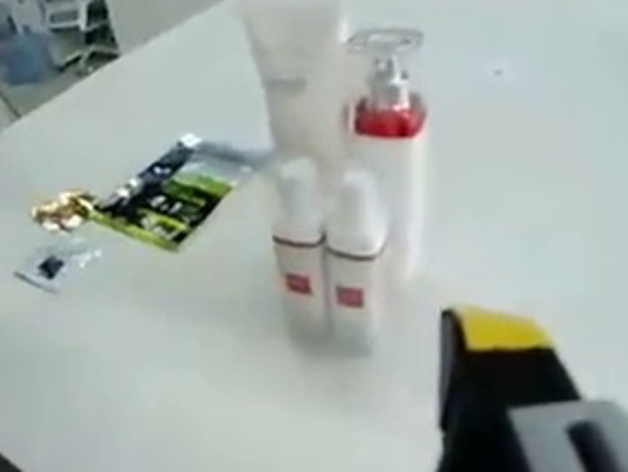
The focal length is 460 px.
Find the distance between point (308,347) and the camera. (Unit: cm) The camera is 28.3 centimetres from point (308,347).
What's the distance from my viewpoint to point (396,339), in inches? 11.1 inches, roughly.
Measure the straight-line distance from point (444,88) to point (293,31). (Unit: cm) Just about 36.8 centimetres.
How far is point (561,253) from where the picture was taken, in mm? 314 millimetres from the camera.
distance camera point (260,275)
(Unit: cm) Close to 33.5 centimetres.
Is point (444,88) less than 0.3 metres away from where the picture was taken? no
